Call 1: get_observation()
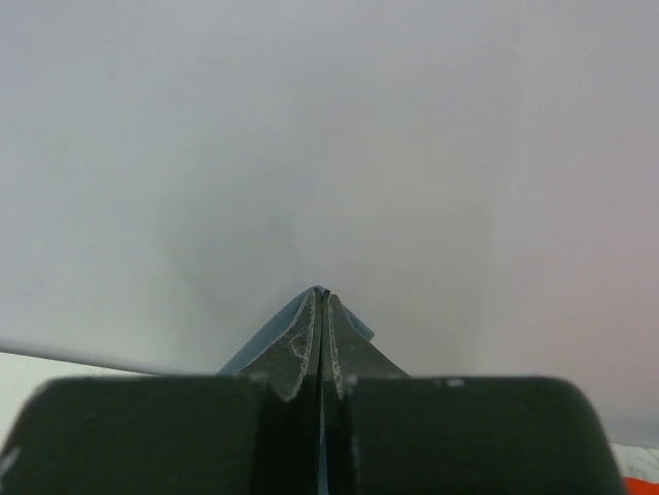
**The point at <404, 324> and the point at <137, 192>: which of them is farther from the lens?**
point at <404, 324>

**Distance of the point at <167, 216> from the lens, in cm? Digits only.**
17.4

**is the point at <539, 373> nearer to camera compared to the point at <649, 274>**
No

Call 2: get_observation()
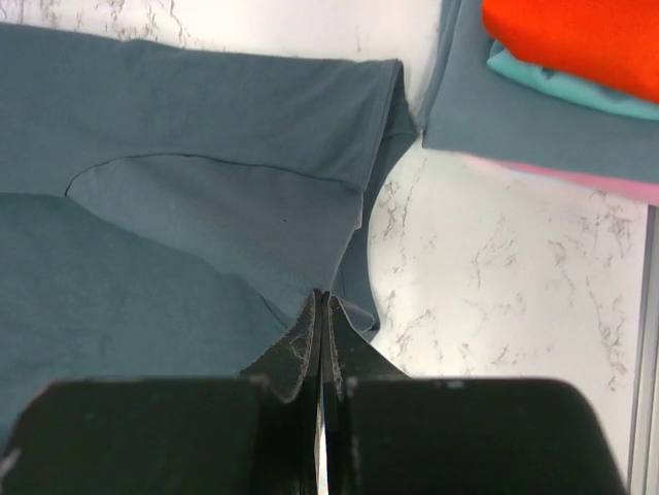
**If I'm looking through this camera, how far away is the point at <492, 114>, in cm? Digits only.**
26.6

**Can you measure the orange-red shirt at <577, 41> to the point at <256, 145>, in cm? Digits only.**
21.3

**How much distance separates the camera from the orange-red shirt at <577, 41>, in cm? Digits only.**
21.5

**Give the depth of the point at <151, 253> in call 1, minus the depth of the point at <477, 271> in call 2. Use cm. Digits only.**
-12.6

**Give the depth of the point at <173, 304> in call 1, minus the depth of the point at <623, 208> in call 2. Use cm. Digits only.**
-10.1

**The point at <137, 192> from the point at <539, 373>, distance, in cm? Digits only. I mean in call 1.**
25.4

